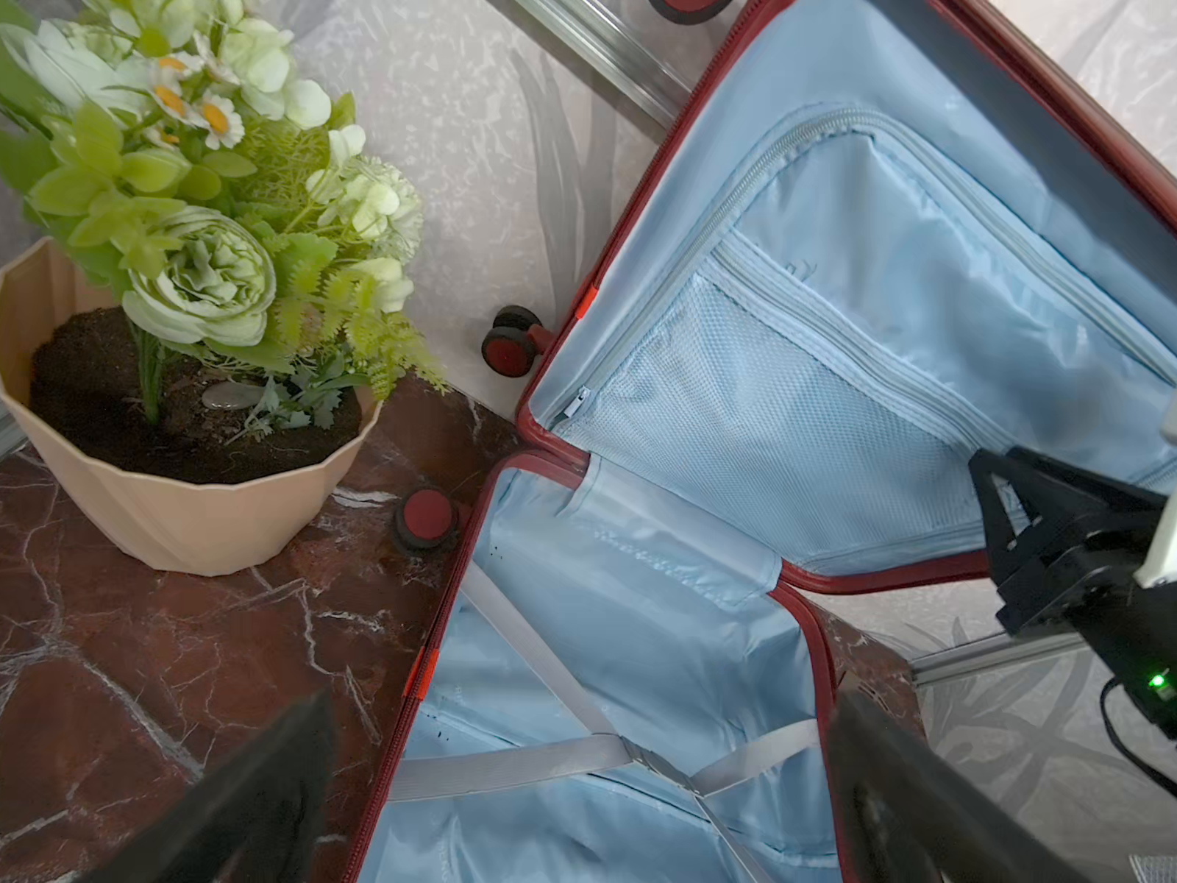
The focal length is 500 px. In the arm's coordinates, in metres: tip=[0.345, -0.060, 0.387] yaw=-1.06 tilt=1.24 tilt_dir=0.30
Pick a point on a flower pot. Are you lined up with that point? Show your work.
Flower pot: at (182, 490)
Where the gripper would land, going straight down: (294, 846)
Error right in the image ≈ -0.120 m
Error up in the image ≈ 0.123 m
Image right, in the arm's axes = (cos(yaw), sin(yaw)) = (cos(-1.06), sin(-1.06)) = (0.489, -0.872)
Image up, in the arm's axes = (-sin(yaw), cos(yaw)) = (0.872, 0.489)
Move = error right × image right + error up × image up = -0.120 × (0.489, -0.872) + 0.123 × (0.872, 0.489) = (0.049, 0.165) m
Target = tip + move = (0.345, -0.060) + (0.049, 0.165) = (0.394, 0.105) m
Length of the move = √(0.049² + 0.165²) = 0.172 m
Lined up (within 0.02 m)? 0.172 ≥ 0.02, so no
